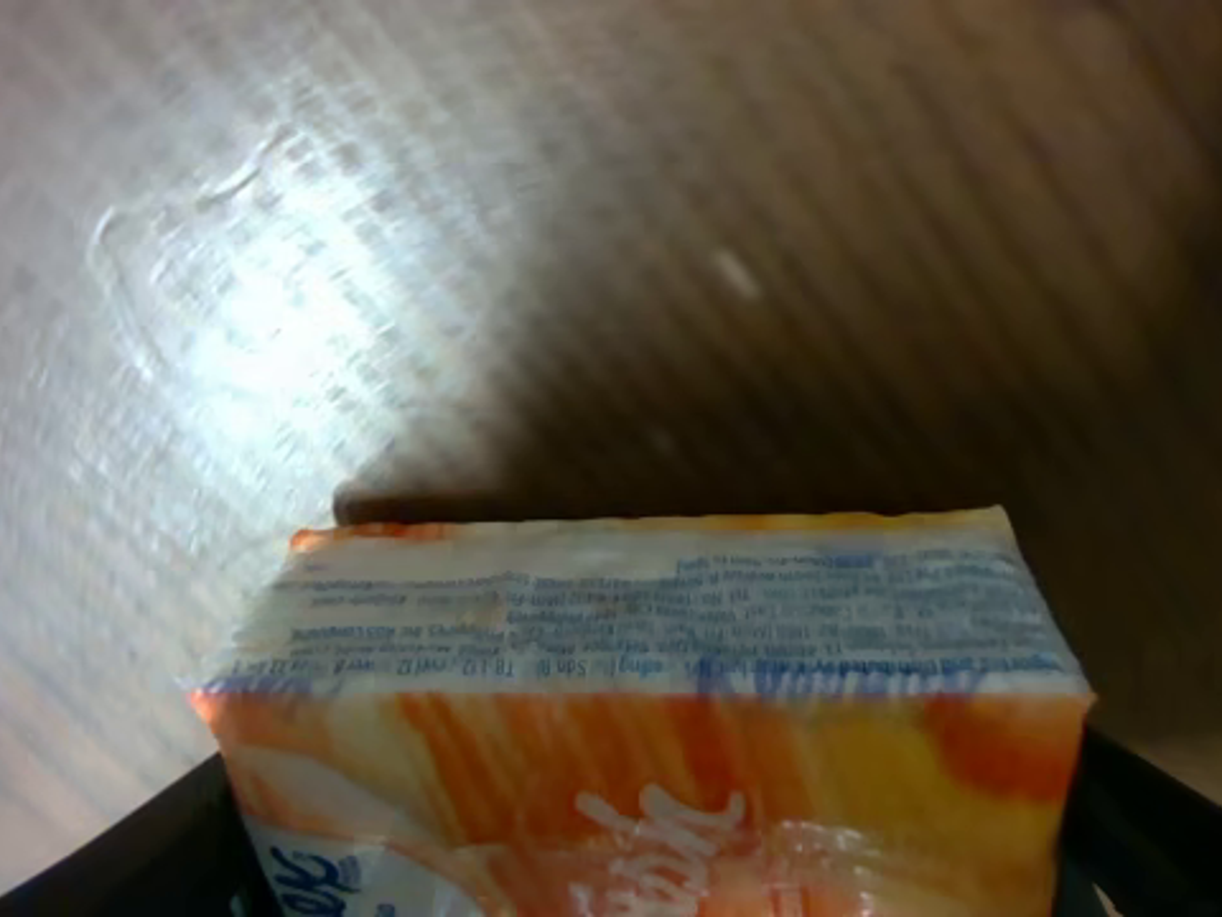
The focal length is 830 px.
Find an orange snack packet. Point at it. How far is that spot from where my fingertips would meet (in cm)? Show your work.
Where the fingertips would meet: at (629, 758), depth: about 9.5 cm
Orange snack packet: at (721, 714), depth: about 6.1 cm
Ahead = object depth - fingertip depth = 6.1 - 9.5 = -3.4 cm
Right of the fingertips: about 0.7 cm
Down from the fingertips: about -1.6 cm
Straight-line distance = sqrt(ahead^2 + right^2 + down^2) = sqrt((-3.4)^2 + 0.7^2 + (-1.6)^2) = 3.8 cm
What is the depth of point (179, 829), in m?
0.07
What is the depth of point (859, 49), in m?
0.07
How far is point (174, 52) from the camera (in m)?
0.07
